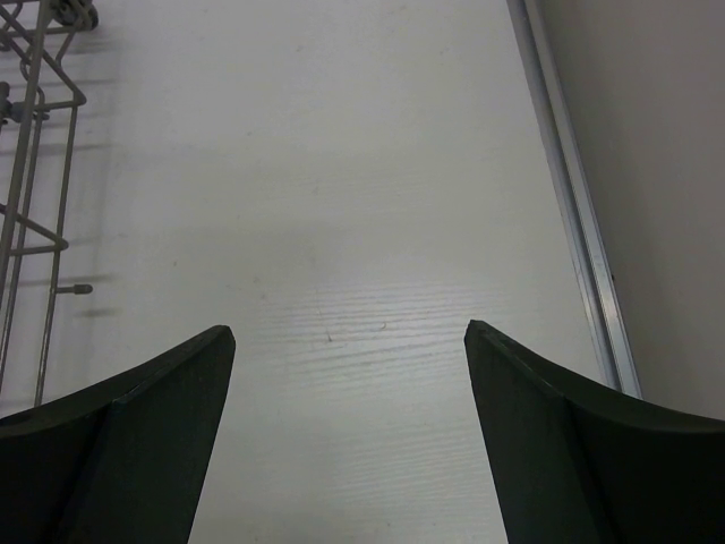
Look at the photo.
(1) how much distance between gripper fingers and the grey metal strip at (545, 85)
Solution: approximately 35.0 centimetres
(2) How far sideways must you move the gripper to be aligned with the metal rail at (69, 17)?
Solution: left: 23.0 centimetres
(3) How far ahead of the fingertips, in the direction they point, is the metal rail at (69, 17)?
Solution: approximately 30.7 centimetres
